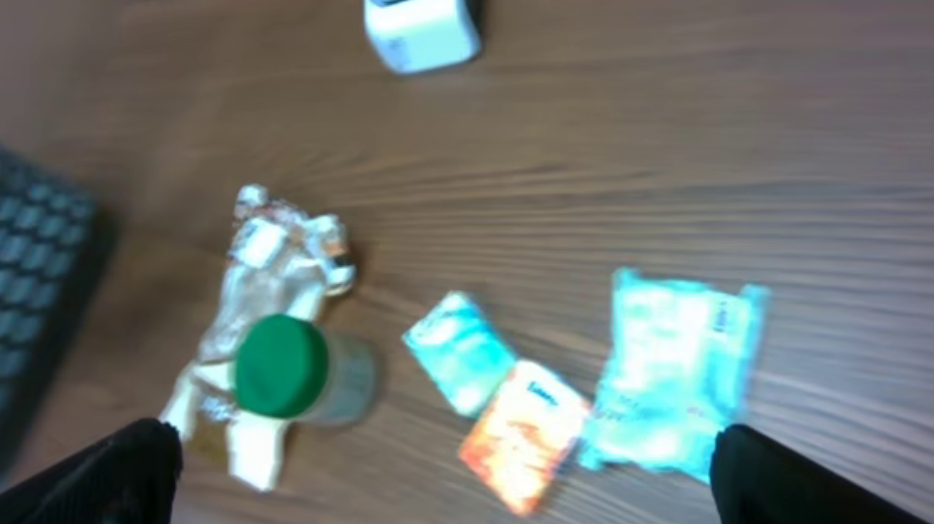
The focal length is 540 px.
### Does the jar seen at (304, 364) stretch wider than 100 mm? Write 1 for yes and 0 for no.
0

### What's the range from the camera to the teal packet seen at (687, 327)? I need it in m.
Around 0.301 m

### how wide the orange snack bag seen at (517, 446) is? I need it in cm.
Around 5.3 cm

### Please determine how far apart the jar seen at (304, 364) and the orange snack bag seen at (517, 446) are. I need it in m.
Around 0.137 m

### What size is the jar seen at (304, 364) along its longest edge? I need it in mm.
Around 96 mm

